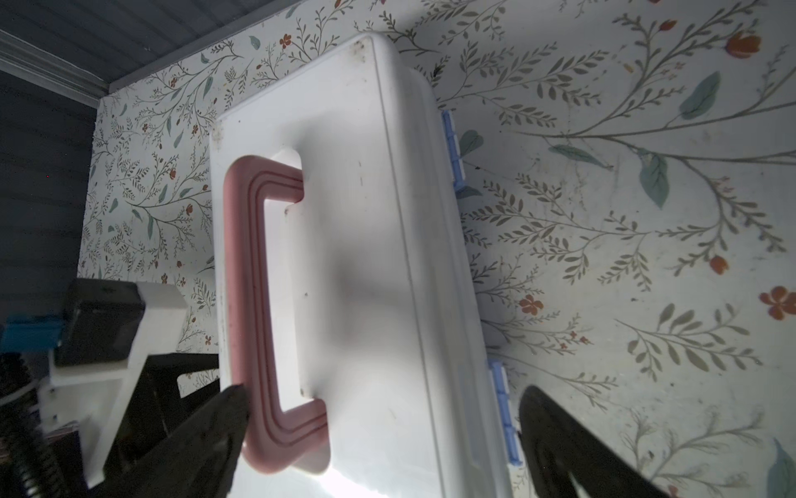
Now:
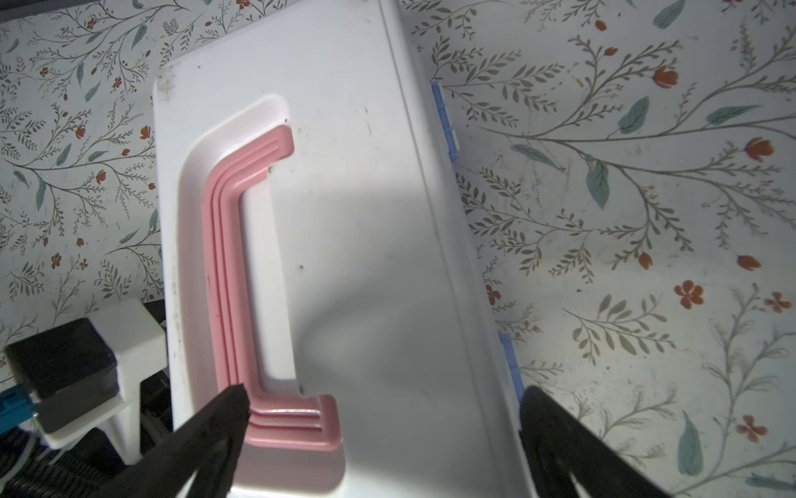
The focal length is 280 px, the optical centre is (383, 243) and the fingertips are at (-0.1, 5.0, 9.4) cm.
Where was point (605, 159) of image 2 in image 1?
[664, 152]
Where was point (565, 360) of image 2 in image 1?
[619, 374]
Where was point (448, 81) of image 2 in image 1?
[477, 87]
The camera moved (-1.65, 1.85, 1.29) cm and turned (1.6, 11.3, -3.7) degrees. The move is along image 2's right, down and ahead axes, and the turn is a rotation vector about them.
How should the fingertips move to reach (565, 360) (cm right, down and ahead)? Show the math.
Match in image 1: (619, 374)
Lens distortion: small
Corrected for the turn = (619, 374) rotated by (-1.6, -11.3, 3.7) degrees = (532, 378)
Parallax in x = 532 − 565 = -33 px
Pixels from centre = 532 − 383 = 149 px
Depth = (focal length × move right − pixels from centre × move ahead) ÷ parallax = (280 × (-1.65) − 149 × 1.29) ÷ (-33) = (-462 − 192.21) ÷ (-33) = -654.21 ÷ (-33) = 19.8 cm
Right of the camera ≈ 13.0 cm
Down from the camera ≈ 7.8 cm
From the fingertips = (right, down, depth) − fingertips = (13.0, 7.8, 19.8) − (-0.1, 5.0, 9.4) = (13.1, 2.8, 10.4) cm
Between the fingers? no
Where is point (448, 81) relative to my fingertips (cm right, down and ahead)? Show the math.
Match in image 1: (477, 87)
Lens distortion: small
Corrected for the turn = (477, 87) rotated by (-1.6, -11.3, 3.7) degrees = (427, 108)
Parallax in y = 108 − 81 = 27 px
Pixels from centre = 108 − 243 = -135 px
Depth = (focal length × move down − pixels from centre × move ahead) ÷ parallax = (280 × 1.85 − (-135) × 1.29) ÷ 27 = (518 − (-174.15)) ÷ 27 = 692.15 ÷ 27 = 25.6 cm
Right of the camera ≈ 6.0 cm
Down from the camera ≈ -13.9 cm
From the fingertips = (right, down, depth) − fingertips = (6.0, -13.9, 25.6) − (-0.1, 5.0, 9.4) = (6.1, -18.9, 16.2) cm
Between the fingers? no
